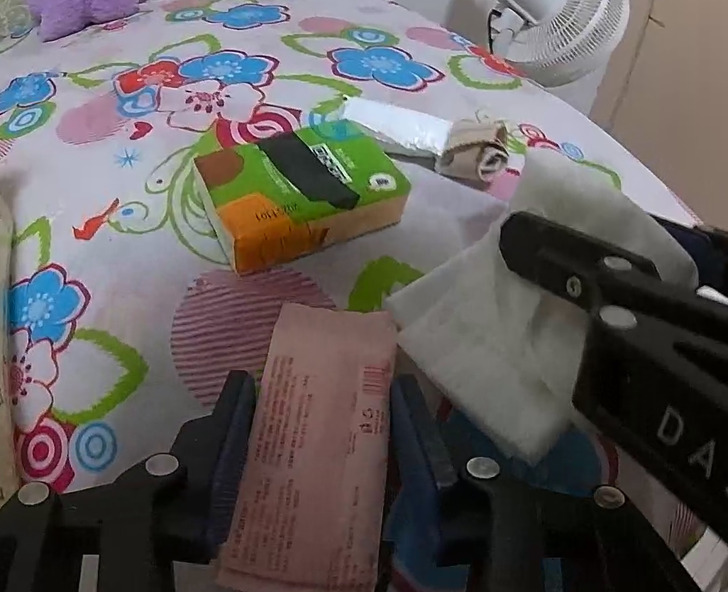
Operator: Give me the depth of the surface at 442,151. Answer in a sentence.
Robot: Relative to the camera, the surface at 442,151 sits at a depth of 19.5 centimeters.
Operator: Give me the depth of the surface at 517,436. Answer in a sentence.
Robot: Relative to the camera, the surface at 517,436 sits at a depth of 10.9 centimeters.
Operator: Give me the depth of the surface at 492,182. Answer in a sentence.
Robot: Relative to the camera, the surface at 492,182 sits at a depth of 20.6 centimeters.
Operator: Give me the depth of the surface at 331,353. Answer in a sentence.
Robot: Relative to the camera, the surface at 331,353 sits at a depth of 13.1 centimeters.
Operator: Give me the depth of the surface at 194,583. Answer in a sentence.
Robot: Relative to the camera, the surface at 194,583 sits at a depth of 9.1 centimeters.
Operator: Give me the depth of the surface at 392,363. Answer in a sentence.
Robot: Relative to the camera, the surface at 392,363 sits at a depth of 13.1 centimeters.
